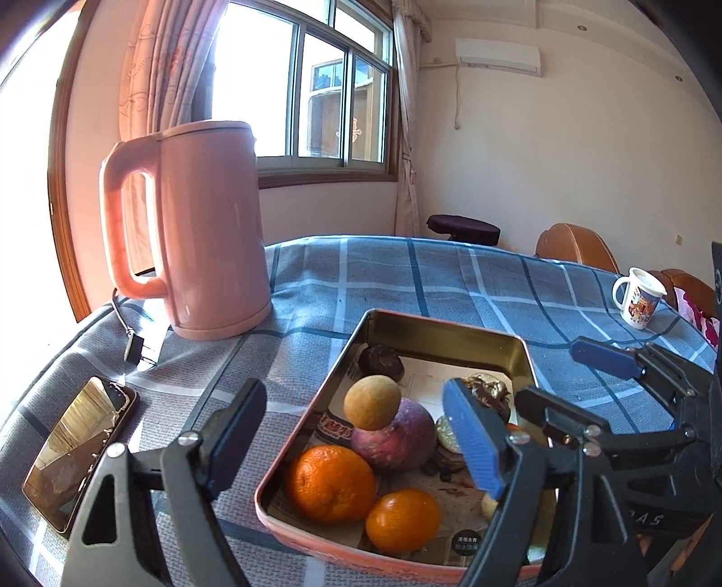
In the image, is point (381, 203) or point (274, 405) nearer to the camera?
point (274, 405)

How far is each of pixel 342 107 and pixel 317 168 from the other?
1.809ft

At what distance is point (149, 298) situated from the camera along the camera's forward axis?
0.230 meters

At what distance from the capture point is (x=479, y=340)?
23.5cm

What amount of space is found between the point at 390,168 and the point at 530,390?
239.4 centimetres

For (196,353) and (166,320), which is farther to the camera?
(166,320)

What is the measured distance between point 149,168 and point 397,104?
2.386 m

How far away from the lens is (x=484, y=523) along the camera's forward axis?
0.116 m

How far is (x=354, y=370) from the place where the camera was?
0.767 ft

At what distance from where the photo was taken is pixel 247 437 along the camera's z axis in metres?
0.089

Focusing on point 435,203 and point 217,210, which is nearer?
point 217,210

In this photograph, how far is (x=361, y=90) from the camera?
163.9 cm

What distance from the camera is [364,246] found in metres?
0.412

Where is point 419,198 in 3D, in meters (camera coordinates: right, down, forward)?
(0.641, -1.068, 2.465)

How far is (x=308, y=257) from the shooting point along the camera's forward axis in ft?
1.311

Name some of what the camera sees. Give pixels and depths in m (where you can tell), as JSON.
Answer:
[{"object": "tin tray", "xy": [451, 332], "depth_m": 0.239}, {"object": "purple fruit", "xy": [400, 440], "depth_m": 0.130}, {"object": "dark wrinkled fruit", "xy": [490, 393], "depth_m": 0.173}, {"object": "white mug", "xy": [639, 303]}, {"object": "pink kettle", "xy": [212, 226], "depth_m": 0.240}, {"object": "phone", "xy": [77, 447]}]

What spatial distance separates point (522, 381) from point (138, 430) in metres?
0.318

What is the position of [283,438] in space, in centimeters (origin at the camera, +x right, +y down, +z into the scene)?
(-4.9, 9.1, 17.6)
